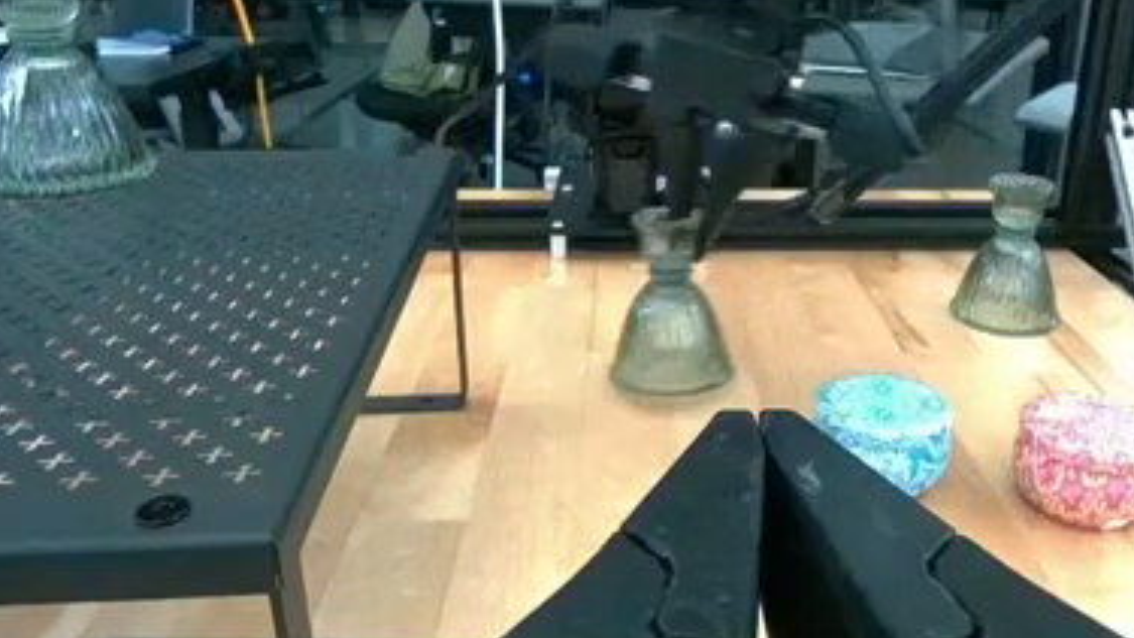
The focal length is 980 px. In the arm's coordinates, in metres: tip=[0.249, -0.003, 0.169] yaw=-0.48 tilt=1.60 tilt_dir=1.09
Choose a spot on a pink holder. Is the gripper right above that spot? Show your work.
Pink holder: at (1090, 449)
Going straight down, the gripper lands: below the image
Gap right in the image ≈ 0.175 m
Gap up in the image ≈ 0.273 m
Image right, in the arm's axes = (cos(yaw), sin(yaw)) = (cos(-0.48), sin(-0.48)) = (0.887, -0.462)
Image up, in the arm's axes = (-sin(yaw), cos(yaw)) = (0.462, 0.887)
Move = gap right × image right + gap up × image up = 0.175 × (0.887, -0.462) + 0.273 × (0.462, 0.887) = (0.281, 0.161) m
Goal = tip + move = (0.249, -0.003) + (0.281, 0.161) = (0.530, 0.158) m
Length of the move = √(0.281² + 0.161²) = 0.324 m
Lined up (within 0.02 m)? 0.324 ≥ 0.02, so no
